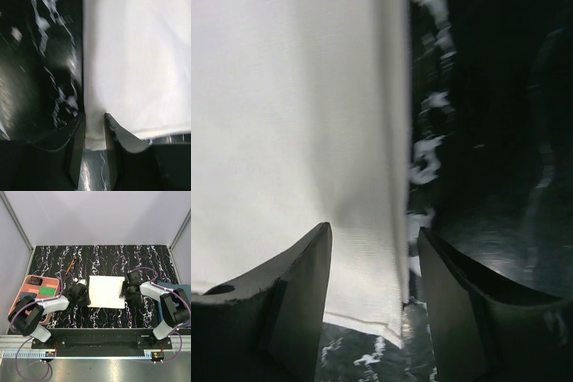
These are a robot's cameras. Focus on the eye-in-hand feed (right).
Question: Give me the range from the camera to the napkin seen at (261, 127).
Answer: About 14.8 cm

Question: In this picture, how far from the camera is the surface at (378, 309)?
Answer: About 19.0 cm

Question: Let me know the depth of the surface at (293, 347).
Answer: About 8.3 cm

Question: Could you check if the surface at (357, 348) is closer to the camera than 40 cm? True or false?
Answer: True

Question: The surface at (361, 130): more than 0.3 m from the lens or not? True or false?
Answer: False

